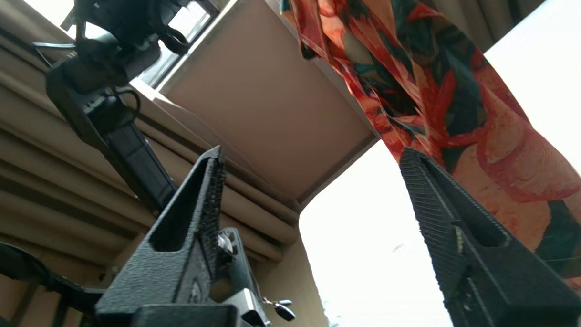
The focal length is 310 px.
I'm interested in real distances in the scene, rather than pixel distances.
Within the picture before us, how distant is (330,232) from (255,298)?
0.333m

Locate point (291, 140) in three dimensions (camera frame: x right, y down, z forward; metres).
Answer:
(0.003, -0.132, 1.741)

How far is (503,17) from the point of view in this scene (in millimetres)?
1441

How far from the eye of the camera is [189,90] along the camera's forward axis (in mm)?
1465

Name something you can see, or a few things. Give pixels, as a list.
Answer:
- shirt [437,90]

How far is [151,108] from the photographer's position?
126.7cm

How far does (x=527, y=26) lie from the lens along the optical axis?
2.658 ft

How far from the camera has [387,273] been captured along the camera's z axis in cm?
71.5

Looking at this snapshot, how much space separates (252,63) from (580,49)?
1205mm

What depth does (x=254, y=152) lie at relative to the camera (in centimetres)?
168.4

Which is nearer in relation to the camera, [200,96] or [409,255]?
[409,255]

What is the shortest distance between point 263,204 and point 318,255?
2.787 ft

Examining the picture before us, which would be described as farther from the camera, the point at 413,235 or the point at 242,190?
the point at 242,190

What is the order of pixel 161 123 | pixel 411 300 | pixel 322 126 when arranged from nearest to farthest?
pixel 411 300 < pixel 161 123 < pixel 322 126

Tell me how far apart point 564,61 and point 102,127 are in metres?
0.959

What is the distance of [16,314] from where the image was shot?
51.28 inches

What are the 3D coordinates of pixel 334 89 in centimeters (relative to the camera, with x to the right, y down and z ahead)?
(24.7, -41.4, 172.2)

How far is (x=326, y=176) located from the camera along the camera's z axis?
1.919 m
